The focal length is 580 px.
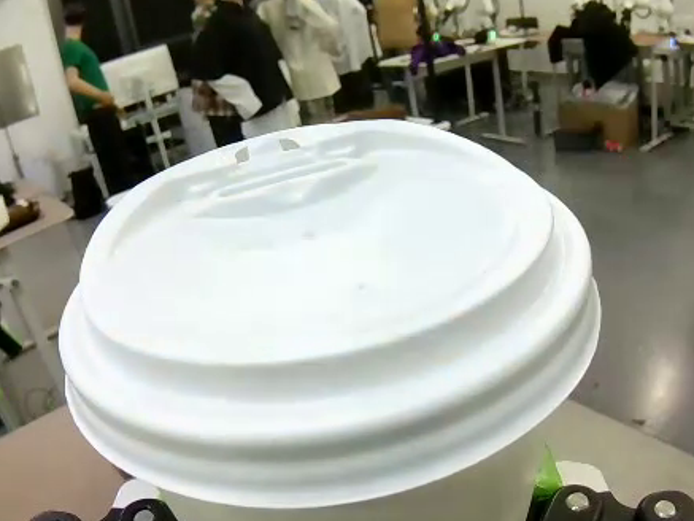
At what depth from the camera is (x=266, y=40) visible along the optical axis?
299.2 centimetres

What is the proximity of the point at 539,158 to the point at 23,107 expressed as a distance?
17.321 ft

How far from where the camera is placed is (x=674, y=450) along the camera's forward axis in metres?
1.59

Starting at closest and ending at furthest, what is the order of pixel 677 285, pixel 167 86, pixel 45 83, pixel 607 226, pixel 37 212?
pixel 37 212
pixel 677 285
pixel 607 226
pixel 167 86
pixel 45 83

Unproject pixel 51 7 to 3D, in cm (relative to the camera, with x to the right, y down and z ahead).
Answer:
(-324.8, -283.6, 540.8)

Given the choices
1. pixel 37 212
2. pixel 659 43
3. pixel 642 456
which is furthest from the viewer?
pixel 659 43

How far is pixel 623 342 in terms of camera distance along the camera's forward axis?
2161 mm

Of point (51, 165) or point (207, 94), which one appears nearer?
point (207, 94)

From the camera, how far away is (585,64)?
13.310 feet

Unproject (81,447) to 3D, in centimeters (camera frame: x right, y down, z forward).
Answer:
(-40.1, 28.2, 78.3)

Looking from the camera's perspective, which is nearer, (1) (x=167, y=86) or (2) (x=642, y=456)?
(2) (x=642, y=456)

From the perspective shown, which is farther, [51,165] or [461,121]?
[51,165]

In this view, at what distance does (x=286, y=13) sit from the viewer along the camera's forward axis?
10.675 feet

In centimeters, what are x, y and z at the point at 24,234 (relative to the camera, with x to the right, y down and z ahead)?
(-114.2, -9.8, 183.4)

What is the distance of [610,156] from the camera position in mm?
4132

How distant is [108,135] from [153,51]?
108.4cm

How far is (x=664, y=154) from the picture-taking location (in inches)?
155.63

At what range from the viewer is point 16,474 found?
0.74 m

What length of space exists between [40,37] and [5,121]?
101.3 centimetres

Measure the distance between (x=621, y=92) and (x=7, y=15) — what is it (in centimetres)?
612.0

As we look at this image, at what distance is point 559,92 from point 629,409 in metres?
3.50

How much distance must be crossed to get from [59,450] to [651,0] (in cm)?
491.0

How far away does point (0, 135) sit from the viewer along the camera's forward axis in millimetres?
5450
